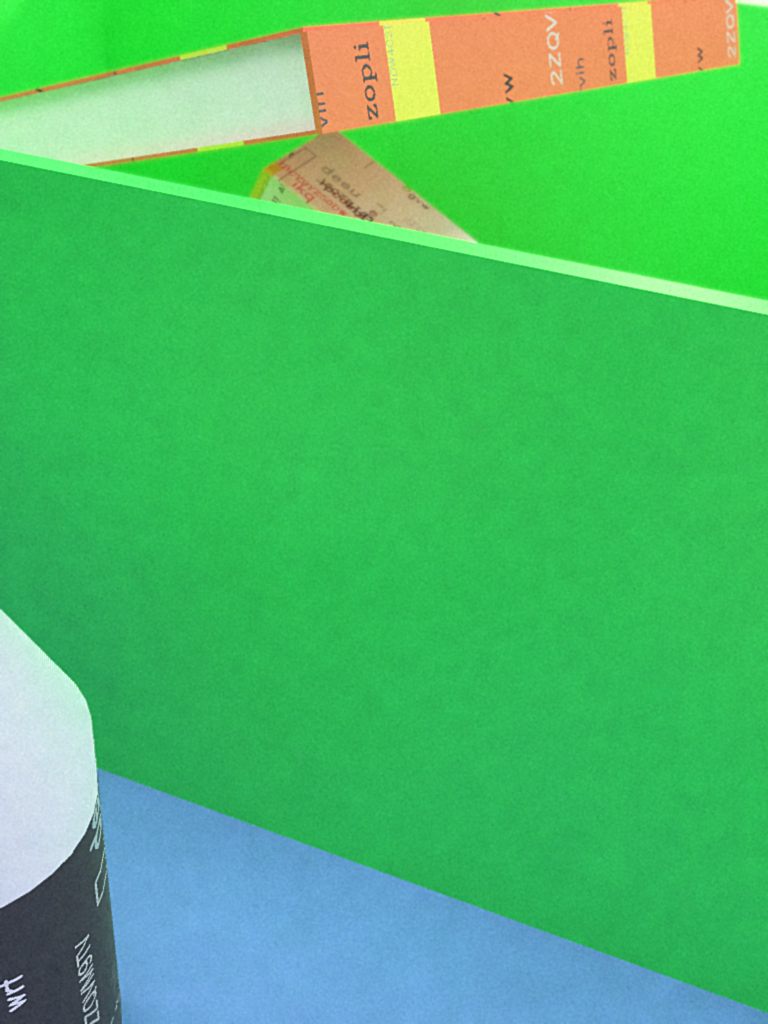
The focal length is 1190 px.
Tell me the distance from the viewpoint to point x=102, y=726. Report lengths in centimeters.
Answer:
32.4 cm
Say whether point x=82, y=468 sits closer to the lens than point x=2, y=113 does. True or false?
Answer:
true
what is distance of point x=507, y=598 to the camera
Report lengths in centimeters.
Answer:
25.0 cm
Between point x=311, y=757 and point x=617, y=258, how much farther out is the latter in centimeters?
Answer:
21.2 cm
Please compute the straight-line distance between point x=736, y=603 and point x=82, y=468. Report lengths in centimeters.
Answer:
14.9 cm
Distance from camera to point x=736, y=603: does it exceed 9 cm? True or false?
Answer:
true
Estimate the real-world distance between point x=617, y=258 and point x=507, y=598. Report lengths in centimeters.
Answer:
29.8 cm
